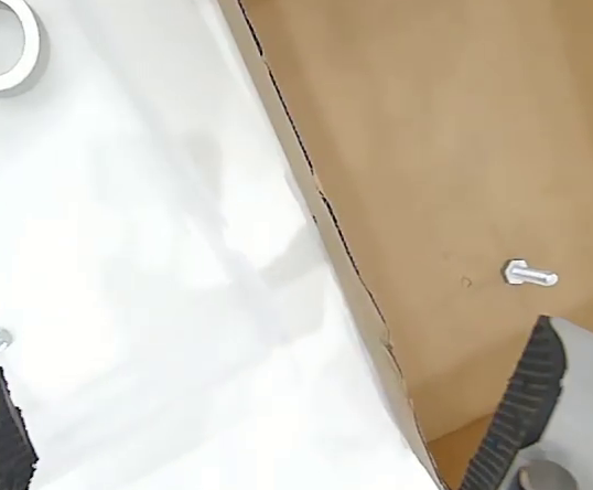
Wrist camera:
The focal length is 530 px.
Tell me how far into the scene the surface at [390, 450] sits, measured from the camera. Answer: 32.5 cm.
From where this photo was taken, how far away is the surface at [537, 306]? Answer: 32.3 cm.
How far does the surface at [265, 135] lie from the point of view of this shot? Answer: 29.8 cm.
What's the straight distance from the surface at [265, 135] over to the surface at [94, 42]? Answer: 9.7 cm.
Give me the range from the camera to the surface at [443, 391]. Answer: 32.0 cm.
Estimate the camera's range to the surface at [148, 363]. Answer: 30.2 cm.
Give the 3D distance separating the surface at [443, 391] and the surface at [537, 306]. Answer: 7.8 cm.
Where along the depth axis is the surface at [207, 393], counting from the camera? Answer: 30.8 cm.
